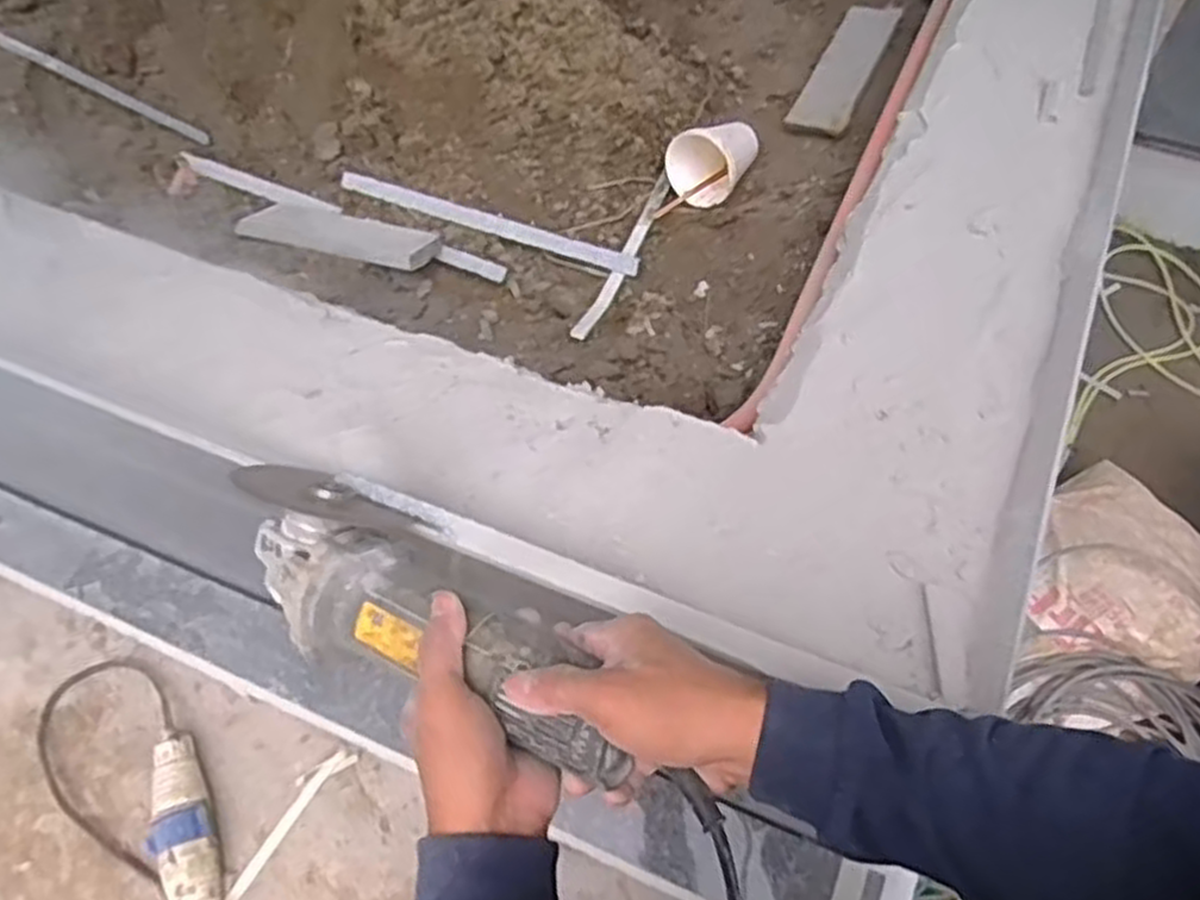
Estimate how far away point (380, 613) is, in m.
0.432
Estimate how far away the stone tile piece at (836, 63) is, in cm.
100.4
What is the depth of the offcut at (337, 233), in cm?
86.1
